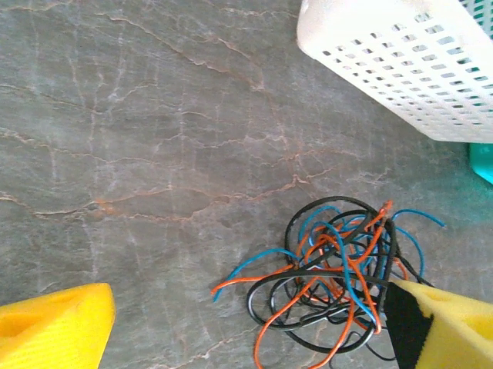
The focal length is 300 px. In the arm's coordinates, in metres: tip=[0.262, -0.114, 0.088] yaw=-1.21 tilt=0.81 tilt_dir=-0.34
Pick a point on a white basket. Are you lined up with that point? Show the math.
White basket: at (400, 62)
Where the gripper would land, going straight down: (165, 268)
Offset right in the image ≈ 0.124 m
Offset up in the image ≈ 0.121 m
Image right, in the arm's axes = (cos(yaw), sin(yaw)) = (cos(-1.21), sin(-1.21)) = (0.353, -0.936)
Image up, in the arm's axes = (-sin(yaw), cos(yaw)) = (0.936, 0.353)
Move = offset right · image right + offset up · image up = 0.124 · (0.353, -0.936) + 0.121 · (0.936, 0.353) = (0.157, -0.073) m
New position = tip + move = (0.262, -0.114) + (0.157, -0.073) = (0.419, -0.187) m
Distance to move = √(0.157² + (-0.073)²) = 0.173 m
Lined up (within 0.02 m)? 0.173 ≥ 0.02, so no
